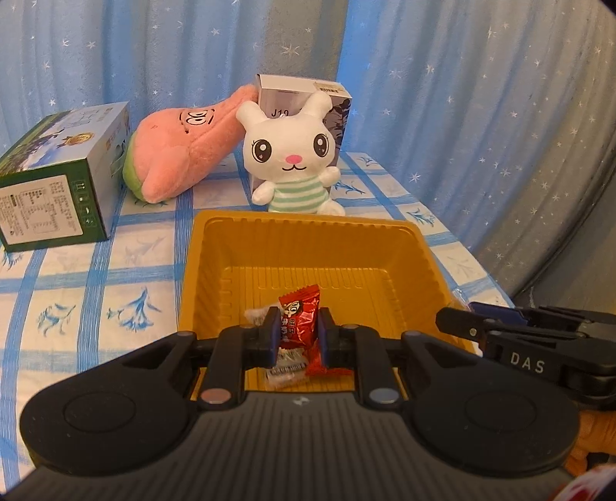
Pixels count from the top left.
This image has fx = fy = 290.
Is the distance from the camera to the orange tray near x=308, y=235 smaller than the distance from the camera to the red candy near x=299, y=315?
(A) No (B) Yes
A
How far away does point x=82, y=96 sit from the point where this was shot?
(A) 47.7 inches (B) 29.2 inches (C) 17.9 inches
C
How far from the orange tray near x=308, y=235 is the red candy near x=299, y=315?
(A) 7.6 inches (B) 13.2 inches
A
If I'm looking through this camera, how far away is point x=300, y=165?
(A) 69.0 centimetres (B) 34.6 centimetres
B
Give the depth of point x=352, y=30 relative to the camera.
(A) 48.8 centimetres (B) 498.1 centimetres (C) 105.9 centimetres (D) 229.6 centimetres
A
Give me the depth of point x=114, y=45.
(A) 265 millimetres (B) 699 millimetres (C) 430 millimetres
C
